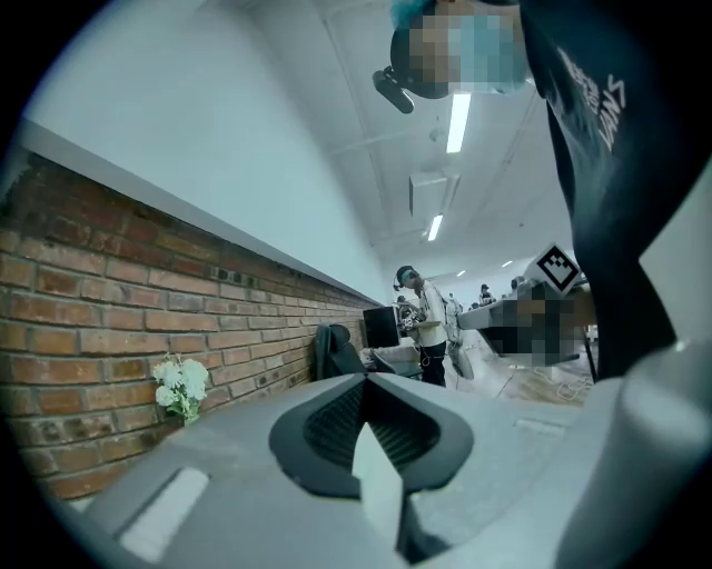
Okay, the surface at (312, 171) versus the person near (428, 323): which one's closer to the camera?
The surface at (312, 171), I think.

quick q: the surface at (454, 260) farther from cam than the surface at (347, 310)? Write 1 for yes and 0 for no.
1

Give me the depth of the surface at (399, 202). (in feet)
About 9.5 ft from the camera.

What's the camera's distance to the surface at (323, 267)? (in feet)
That's 3.4 ft.

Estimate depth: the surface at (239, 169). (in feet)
The camera is 1.5 ft from the surface at (239, 169).

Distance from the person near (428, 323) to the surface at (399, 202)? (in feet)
Approximately 8.1 ft.

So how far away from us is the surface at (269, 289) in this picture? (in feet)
The surface at (269, 289) sits about 2.5 ft away.

